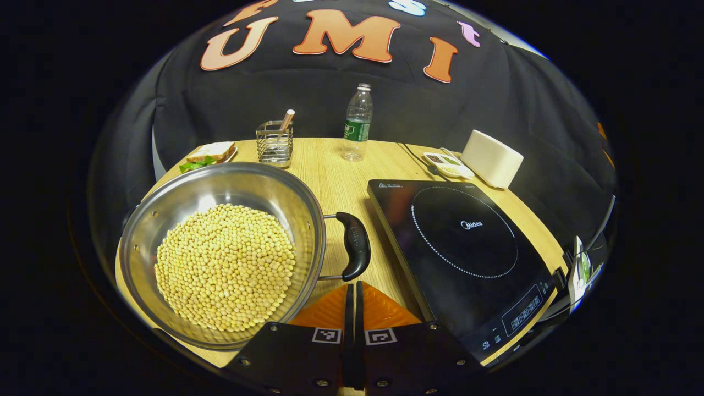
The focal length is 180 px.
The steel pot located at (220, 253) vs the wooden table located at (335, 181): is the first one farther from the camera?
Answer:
no
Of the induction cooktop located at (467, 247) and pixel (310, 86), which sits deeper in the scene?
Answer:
pixel (310, 86)
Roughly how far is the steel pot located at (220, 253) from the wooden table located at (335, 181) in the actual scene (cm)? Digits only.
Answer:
26.1
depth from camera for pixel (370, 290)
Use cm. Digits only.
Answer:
12.0
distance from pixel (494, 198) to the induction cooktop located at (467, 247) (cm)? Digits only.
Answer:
35.2
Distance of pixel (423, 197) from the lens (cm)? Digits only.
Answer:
25.8
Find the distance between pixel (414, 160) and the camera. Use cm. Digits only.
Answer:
51.3
